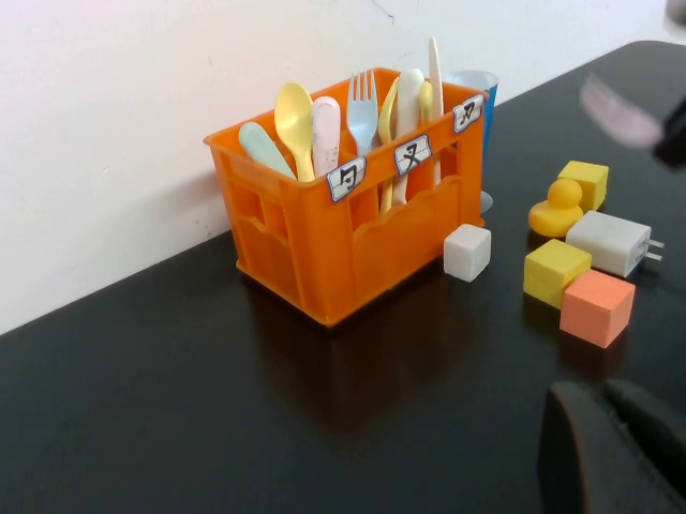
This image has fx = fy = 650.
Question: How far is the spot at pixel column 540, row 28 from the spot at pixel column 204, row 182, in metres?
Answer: The distance is about 0.519 m.

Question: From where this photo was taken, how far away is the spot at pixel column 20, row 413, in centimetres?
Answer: Approximately 48.5 cm.

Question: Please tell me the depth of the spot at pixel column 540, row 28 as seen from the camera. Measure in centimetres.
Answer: I'd estimate 87.0 cm.

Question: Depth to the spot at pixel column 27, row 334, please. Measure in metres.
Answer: It's 0.568 m away.

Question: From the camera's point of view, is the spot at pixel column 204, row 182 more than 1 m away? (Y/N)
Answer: N

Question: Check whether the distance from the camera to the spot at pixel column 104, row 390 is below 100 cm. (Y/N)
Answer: Y

